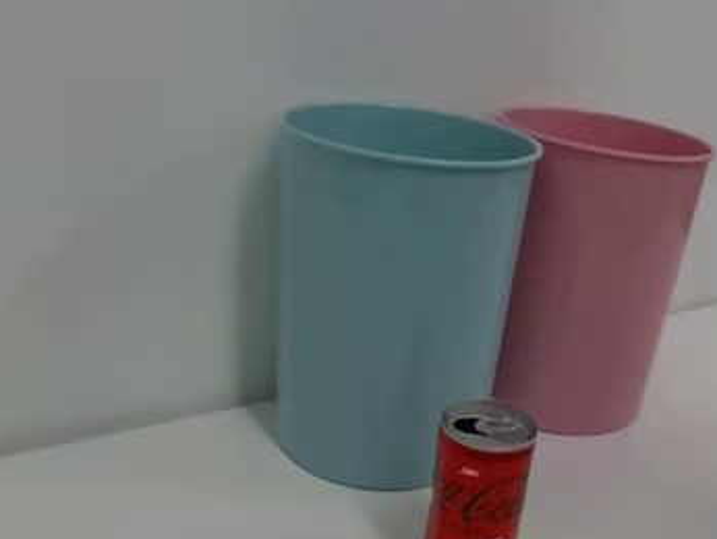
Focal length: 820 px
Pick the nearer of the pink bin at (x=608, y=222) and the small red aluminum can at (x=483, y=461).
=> The small red aluminum can.
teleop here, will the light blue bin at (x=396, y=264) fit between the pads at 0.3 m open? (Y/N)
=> Y.
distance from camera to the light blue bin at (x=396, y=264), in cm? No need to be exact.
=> 47 cm.
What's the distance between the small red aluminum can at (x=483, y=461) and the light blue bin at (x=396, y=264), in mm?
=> 131 mm.
